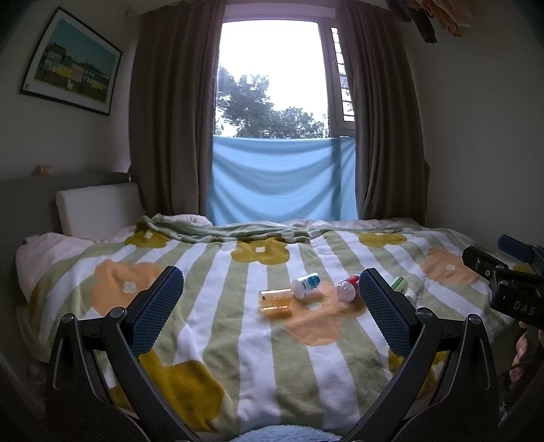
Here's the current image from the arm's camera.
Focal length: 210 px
The distance from the camera to point [174, 69] is 107.0cm.
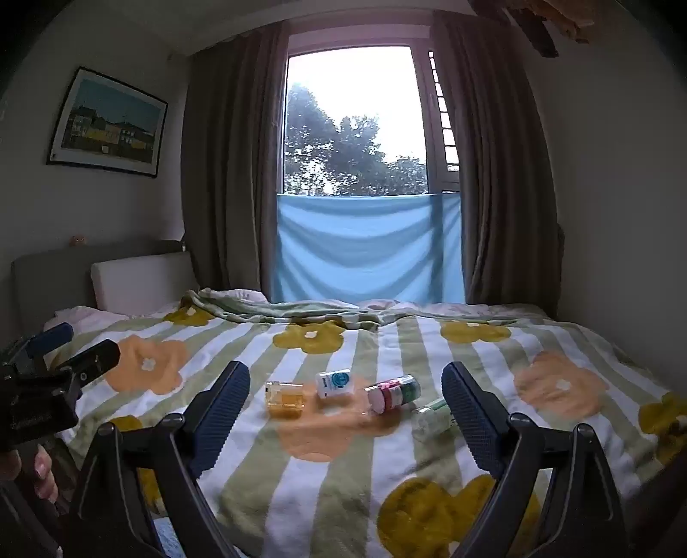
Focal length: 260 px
The distance from the camera to point [479, 297] is 120.4cm.
